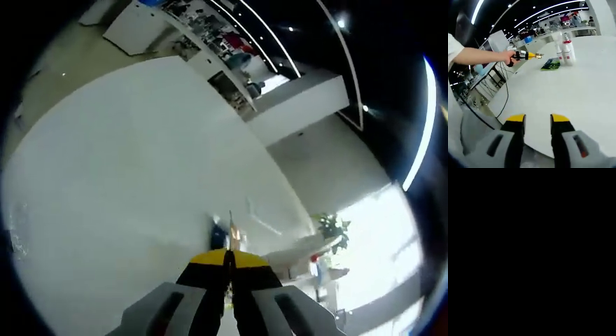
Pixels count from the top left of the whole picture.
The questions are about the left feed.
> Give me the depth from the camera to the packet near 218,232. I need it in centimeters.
~23 centimetres
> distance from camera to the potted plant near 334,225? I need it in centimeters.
~85 centimetres
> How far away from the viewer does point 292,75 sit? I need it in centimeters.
~379 centimetres
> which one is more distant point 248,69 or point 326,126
point 248,69
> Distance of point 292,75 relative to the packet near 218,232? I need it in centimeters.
~560 centimetres
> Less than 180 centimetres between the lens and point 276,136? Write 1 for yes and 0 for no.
0
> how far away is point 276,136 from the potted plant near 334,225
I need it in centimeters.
~207 centimetres
